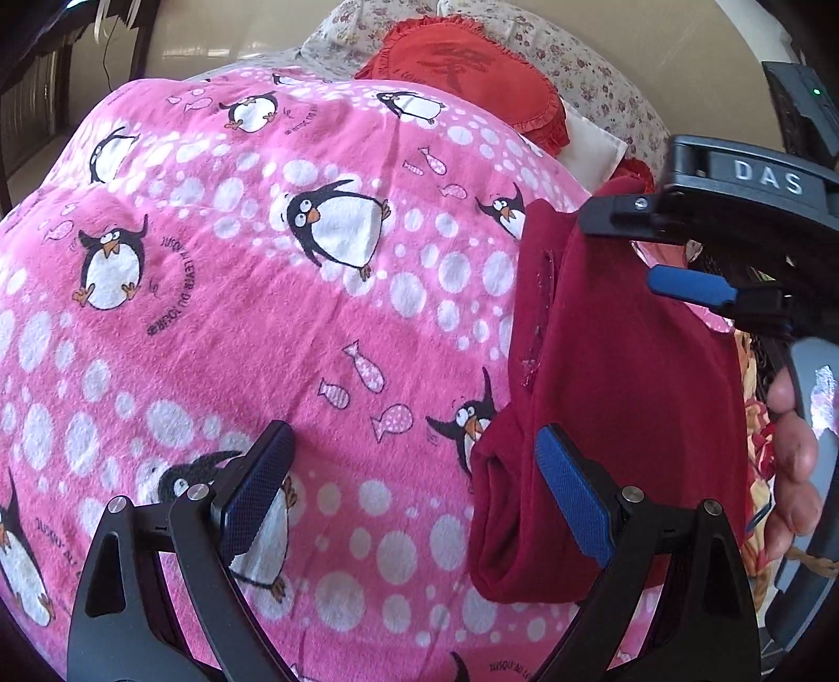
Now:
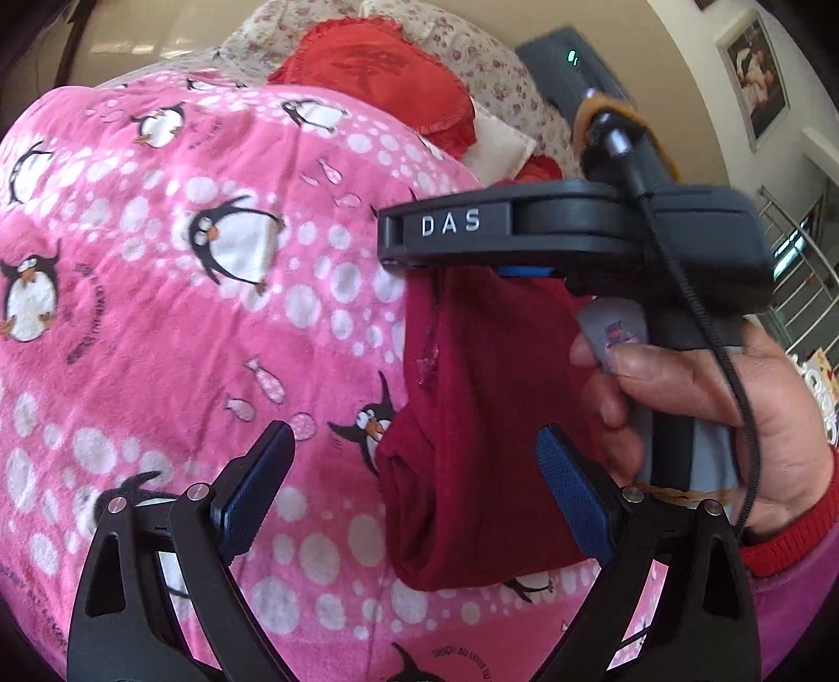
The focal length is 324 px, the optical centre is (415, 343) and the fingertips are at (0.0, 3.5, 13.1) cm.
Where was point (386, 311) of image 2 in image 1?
[494, 305]
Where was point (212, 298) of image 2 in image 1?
[312, 279]
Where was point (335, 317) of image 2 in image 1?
[442, 308]
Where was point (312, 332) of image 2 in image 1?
[417, 321]
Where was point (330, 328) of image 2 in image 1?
[435, 319]
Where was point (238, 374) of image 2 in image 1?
[336, 360]
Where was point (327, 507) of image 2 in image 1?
[413, 504]
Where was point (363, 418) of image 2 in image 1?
[462, 415]
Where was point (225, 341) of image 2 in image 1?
[324, 325]
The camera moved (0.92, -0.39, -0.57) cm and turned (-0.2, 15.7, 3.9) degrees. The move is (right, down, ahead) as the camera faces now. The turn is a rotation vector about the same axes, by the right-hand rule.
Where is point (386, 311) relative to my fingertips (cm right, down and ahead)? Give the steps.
Same point in image 1: (494, 305)
Lens distortion: too large to triangulate
Estimated depth ~ 17.5 cm
Right of the camera = (x - centre x) * depth / focal length = (386 - 415) * 17.5 / 324 = -1.6 cm
Down from the camera = (y - centre y) * depth / focal length = (311 - 343) * 17.5 / 324 = -1.7 cm
From the fingertips = (right, down, depth) - fingertips = (-1.6, -1.7, 17.5) - (0.0, 3.5, 13.1) = (-1.6, -5.2, 4.4) cm
Between the fingers? no
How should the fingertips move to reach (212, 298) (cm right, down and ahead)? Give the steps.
Same point in image 1: (312, 279)
Lens distortion: too large to triangulate
Estimated depth ~ 12.5 cm
Right of the camera ~ -9.2 cm
Down from the camera ~ -2.1 cm
From the fingertips = (right, down, depth) - fingertips = (-9.2, -2.1, 12.5) - (0.0, 3.5, 13.1) = (-9.2, -5.6, -0.6) cm
Between the fingers? no
